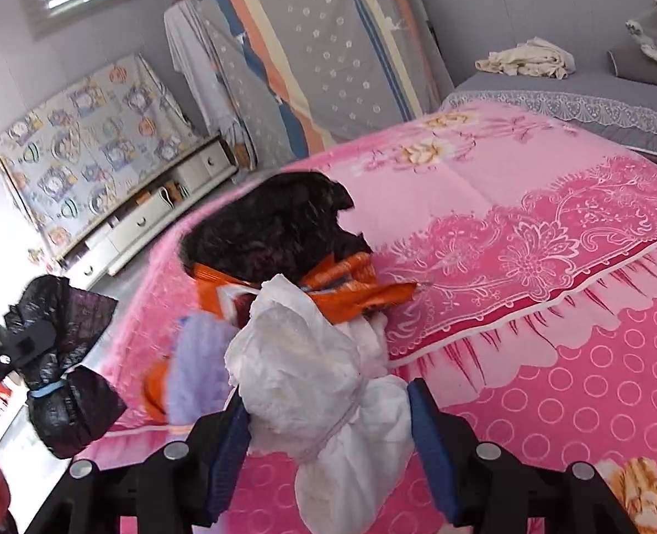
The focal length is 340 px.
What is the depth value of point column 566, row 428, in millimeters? 119mm
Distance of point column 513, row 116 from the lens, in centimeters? 45.9cm
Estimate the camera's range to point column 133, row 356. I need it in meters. 0.312m
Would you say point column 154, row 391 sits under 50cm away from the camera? Yes
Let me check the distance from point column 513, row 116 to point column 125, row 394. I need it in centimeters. 65.0cm
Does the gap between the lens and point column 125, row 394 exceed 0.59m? No
